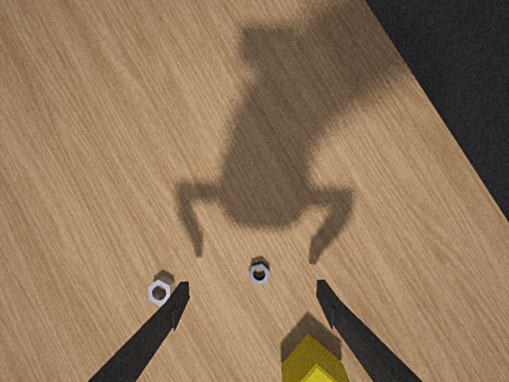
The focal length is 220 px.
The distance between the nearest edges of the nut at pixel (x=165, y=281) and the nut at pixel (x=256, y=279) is 7 centimeters.
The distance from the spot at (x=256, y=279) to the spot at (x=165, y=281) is 8 centimeters.
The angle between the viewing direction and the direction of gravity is 4°.
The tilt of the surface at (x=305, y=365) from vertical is 0°.
